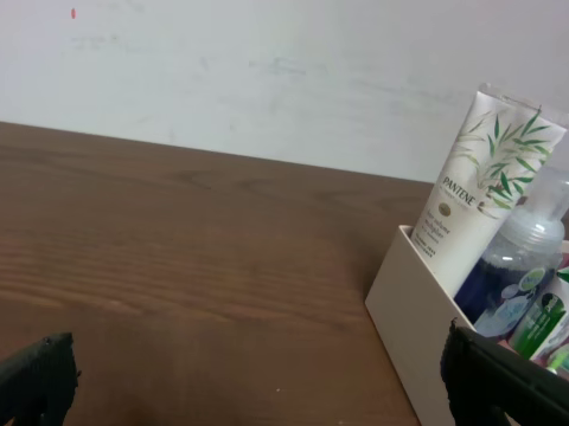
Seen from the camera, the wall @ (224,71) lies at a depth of 21 in.
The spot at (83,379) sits 10 in from the camera.
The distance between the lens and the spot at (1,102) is 21 in.
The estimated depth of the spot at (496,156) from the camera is 10 in.
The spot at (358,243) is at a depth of 19 in.
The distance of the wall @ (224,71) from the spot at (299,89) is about 4 in.
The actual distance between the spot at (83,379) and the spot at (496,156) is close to 12 in.
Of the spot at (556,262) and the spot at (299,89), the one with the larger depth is the spot at (299,89).
